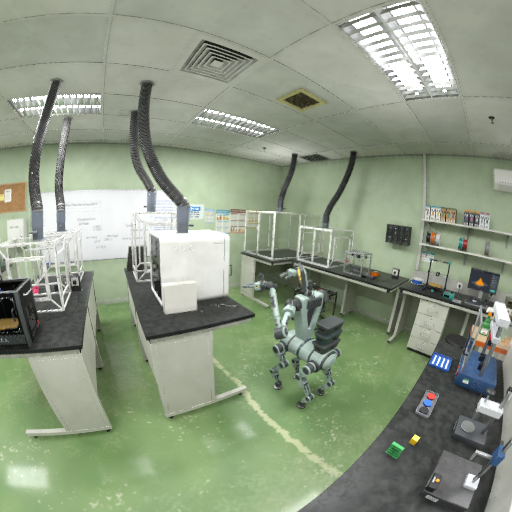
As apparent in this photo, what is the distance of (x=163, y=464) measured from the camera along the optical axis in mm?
1062

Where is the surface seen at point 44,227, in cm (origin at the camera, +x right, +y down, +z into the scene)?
(-354.8, -47.8, 266.5)

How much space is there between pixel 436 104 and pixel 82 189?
4905 millimetres

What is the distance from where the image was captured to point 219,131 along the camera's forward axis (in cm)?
303.8

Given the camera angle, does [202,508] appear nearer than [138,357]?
Yes

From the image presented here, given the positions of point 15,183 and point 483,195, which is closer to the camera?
point 483,195

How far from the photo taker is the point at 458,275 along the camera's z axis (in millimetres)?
2434

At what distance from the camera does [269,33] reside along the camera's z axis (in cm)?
97.3

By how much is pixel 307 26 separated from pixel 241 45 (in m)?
0.486

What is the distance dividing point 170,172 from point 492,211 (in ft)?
17.499

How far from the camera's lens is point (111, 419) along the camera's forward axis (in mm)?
1340

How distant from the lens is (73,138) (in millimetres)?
2507

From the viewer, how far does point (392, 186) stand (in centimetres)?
324.0

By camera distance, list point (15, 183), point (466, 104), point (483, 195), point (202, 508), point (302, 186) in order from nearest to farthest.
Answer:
1. point (202, 508)
2. point (466, 104)
3. point (483, 195)
4. point (15, 183)
5. point (302, 186)

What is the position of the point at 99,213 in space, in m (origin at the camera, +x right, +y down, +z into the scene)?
(-2.680, -0.728, 3.249)

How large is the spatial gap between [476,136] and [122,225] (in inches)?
211.75

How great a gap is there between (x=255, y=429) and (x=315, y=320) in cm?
109.8

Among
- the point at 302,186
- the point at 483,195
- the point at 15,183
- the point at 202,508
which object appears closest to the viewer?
the point at 202,508

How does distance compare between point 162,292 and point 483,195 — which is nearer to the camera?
point 162,292

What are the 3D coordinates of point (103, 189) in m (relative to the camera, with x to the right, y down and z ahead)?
(-2.617, -1.141, 3.218)

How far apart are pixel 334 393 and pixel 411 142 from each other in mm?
3310

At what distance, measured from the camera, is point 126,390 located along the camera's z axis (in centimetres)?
174.3

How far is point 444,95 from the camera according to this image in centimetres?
114.2
